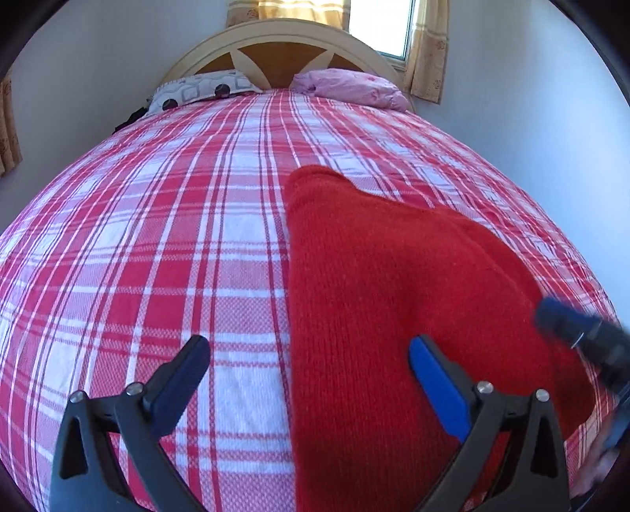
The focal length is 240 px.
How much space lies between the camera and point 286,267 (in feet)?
0.620

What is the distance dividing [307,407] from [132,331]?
0.130 meters

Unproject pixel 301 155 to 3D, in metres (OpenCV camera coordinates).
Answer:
(-0.009, -0.177, 0.348)

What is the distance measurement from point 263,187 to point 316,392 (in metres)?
0.234

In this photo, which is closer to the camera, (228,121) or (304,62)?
(228,121)

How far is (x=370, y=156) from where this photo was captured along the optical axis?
0.376m

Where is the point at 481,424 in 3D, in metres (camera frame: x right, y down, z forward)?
(0.051, 0.046, 0.046)

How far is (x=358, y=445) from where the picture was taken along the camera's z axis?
3.47 inches

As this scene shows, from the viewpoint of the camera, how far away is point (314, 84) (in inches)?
35.35

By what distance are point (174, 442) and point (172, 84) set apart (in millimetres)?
1342

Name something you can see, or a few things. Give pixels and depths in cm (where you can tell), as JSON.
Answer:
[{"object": "headboard", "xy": [276, 39]}, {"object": "red-and-white plaid bedspread", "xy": [157, 236], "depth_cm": 20.0}, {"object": "patterned white pillow", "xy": [196, 88], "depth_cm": 79.6}, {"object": "pink pillow", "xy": [350, 86], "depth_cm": 86.7}, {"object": "red knitted garment", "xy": [393, 295]}]

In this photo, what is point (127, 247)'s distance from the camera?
18.7cm

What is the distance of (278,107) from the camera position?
0.681 meters

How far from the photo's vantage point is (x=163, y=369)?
0.243ft

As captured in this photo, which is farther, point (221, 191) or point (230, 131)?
point (230, 131)

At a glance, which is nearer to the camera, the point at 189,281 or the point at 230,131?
the point at 189,281

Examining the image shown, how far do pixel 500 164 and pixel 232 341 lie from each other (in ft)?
6.527

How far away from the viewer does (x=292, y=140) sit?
40.6 centimetres
